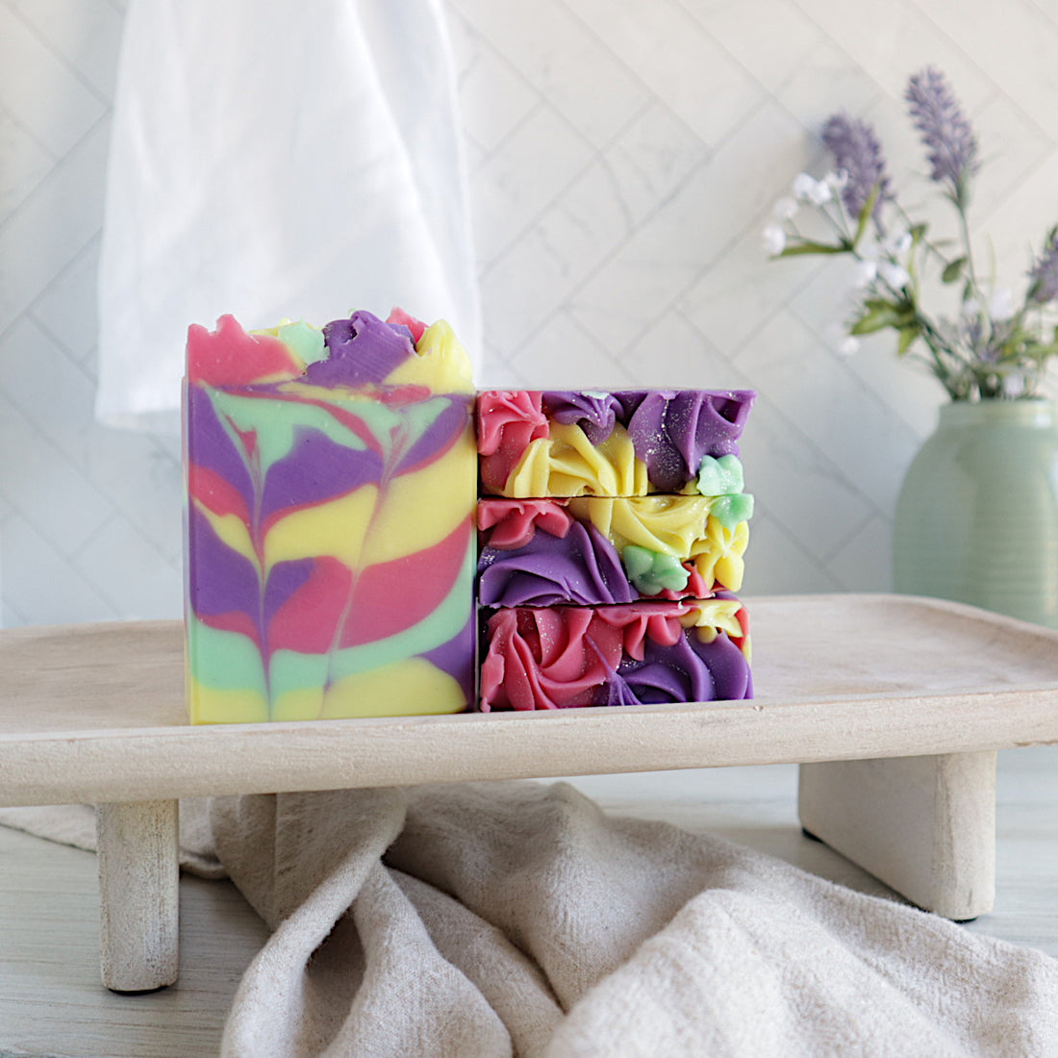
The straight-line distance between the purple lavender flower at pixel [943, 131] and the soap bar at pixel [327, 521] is 14.7 inches.
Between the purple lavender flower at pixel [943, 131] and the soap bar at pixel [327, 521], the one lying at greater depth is the purple lavender flower.
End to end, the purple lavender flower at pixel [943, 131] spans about 2.1 inches.
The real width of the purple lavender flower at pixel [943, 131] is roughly 0.7 inches.
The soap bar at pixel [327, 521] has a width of 2.4 inches.
